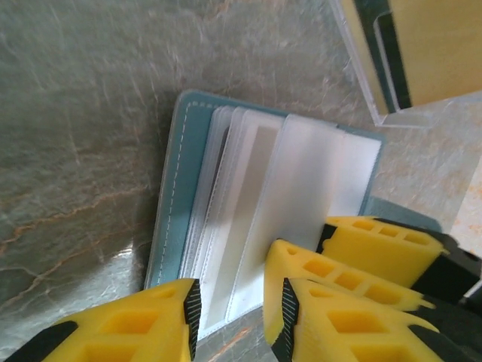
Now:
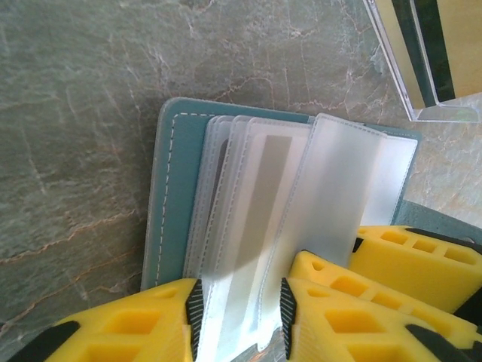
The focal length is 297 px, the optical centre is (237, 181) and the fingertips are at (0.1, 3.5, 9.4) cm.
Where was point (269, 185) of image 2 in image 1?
[259, 168]
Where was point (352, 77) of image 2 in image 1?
[327, 84]
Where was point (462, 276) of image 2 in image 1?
[418, 254]
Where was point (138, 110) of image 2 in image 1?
[157, 100]
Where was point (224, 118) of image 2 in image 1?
[227, 109]
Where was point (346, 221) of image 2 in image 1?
[316, 209]
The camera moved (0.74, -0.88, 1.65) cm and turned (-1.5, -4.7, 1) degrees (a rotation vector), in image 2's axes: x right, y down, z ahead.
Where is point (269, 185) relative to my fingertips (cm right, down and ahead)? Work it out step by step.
In image 1: (259, 168)
Lens distortion: small
With the camera's turn undone = (259, 168) rotated by (1.5, 4.7, -1) degrees = (283, 159)
Shift in y = 159 - 185 = -26 px
Pixels from centre = 159 - 181 = -22 px
Depth = (focal length * move down - pixels from centre * move ahead) / shift = (297 * (-0.88) - (-22) * 1.65) / (-26) = (-261.36 - (-36.3)) / (-26) = -225.06 / (-26) = 8.7 cm
Right of the camera = (x - centre x) * depth / focal length = (269 - 237) * 8.7 / 297 = 0.9 cm
Down from the camera = (y - centre y) * depth / focal length = (185 - 181) * 8.7 / 297 = 0.1 cm
Offset = (right, down, depth) - fingertips = (0.9, 0.1, 8.7) - (0.1, 3.5, 9.4) = (0.8, -3.4, -0.7) cm
Between the fingers? no
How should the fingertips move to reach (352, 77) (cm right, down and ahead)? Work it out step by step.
In image 1: (327, 84)
Lens distortion: small
With the camera's turn undone = (327, 84) rotated by (1.5, 4.7, -1) degrees = (353, 71)
Shift in y = 71 - 77 = -6 px, too small to triangulate
Depth by eye ~ 12.3 cm
Right of the camera = (x - centre x) * depth / focal length = (352 - 237) * 12.3 / 297 = 4.8 cm
Down from the camera = (y - centre y) * depth / focal length = (77 - 181) * 12.3 / 297 = -4.3 cm
Offset = (right, down, depth) - fingertips = (4.8, -4.3, 12.3) - (0.1, 3.5, 9.4) = (4.7, -7.8, 2.9) cm
Between the fingers? no
